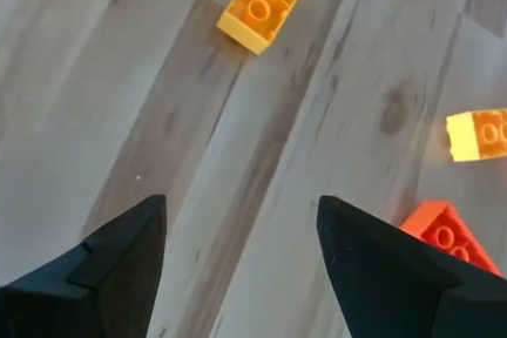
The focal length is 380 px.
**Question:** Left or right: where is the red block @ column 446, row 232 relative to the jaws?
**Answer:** right

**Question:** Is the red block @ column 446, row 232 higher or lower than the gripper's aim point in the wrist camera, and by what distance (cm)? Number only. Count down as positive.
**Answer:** 7.3

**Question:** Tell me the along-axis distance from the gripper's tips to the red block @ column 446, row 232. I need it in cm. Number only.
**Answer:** 10.5

